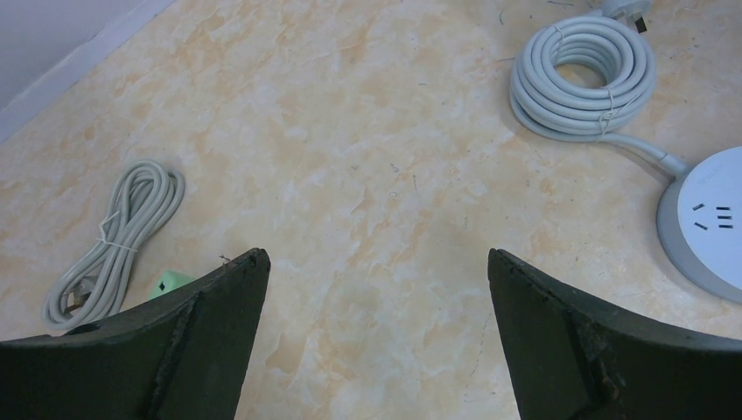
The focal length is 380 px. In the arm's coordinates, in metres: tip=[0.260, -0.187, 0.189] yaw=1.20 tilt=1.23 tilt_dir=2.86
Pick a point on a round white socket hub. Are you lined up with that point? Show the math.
Round white socket hub: pixel (699, 212)
Where the gripper would land if lowered vertically: (433, 305)
Error right in the image ≈ 0.188 m
Error up in the image ≈ 0.054 m
Image right, in the arm's axes = (cos(yaw), sin(yaw)) = (cos(1.20), sin(1.20)) = (0.362, 0.932)
Image up, in the arm's axes = (-sin(yaw), cos(yaw)) = (-0.932, 0.362)
Move = error right × image right + error up × image up = 0.188 × (0.362, 0.932) + 0.054 × (-0.932, 0.362) = (0.018, 0.195) m
Target = tip + move = (0.260, -0.187) + (0.018, 0.195) = (0.278, 0.008) m
Distance to move = √(0.018² + 0.195²) = 0.196 m
Lined up (within 0.02 m)? 0.196 ≥ 0.02, so no
